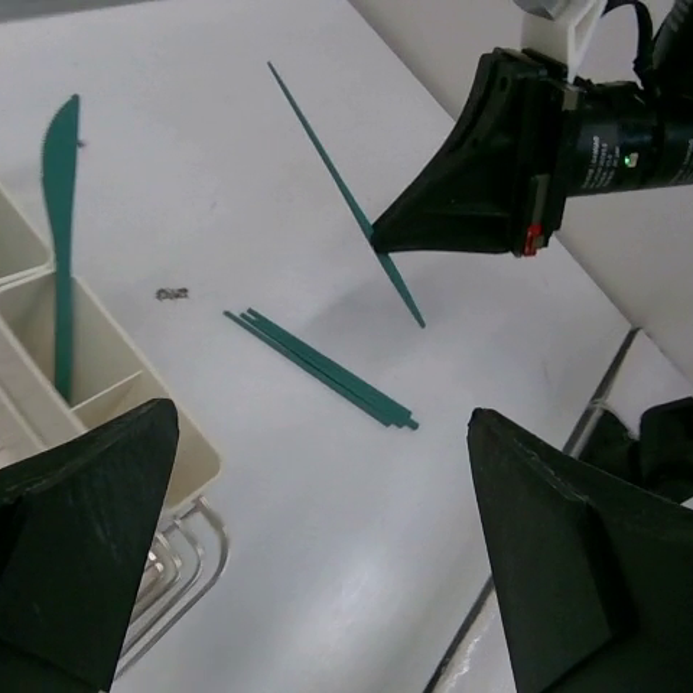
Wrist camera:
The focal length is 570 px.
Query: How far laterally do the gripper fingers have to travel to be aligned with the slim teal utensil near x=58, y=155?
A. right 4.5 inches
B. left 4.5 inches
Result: B
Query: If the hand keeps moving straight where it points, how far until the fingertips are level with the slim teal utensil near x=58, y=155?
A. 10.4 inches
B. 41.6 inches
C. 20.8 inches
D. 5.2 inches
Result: D
